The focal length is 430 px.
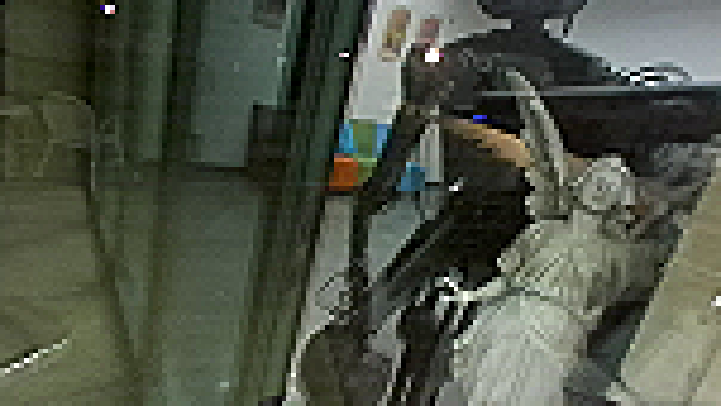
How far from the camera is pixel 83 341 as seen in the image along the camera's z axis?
6.505 feet

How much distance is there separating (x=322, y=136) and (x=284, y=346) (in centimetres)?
59.6

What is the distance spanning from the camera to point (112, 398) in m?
1.761

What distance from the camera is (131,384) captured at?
1.835 m

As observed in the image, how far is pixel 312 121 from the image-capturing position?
2.847 ft

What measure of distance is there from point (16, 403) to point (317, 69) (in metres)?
1.756

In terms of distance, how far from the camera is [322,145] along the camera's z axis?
0.896 m

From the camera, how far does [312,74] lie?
2.730ft

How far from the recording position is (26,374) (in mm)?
1745

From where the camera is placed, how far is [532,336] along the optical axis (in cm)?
100.0

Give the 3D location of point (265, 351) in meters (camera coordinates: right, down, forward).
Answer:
(-0.253, 0.395, 1.153)

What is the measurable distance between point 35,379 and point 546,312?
6.325 ft

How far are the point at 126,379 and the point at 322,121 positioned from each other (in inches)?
64.05

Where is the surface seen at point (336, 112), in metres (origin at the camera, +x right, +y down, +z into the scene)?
(-0.047, -0.182, 0.869)

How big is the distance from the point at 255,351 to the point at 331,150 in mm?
606

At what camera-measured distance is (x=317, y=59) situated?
0.824 metres

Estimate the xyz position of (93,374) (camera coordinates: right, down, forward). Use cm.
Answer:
(-112.9, 72.9, 184.8)
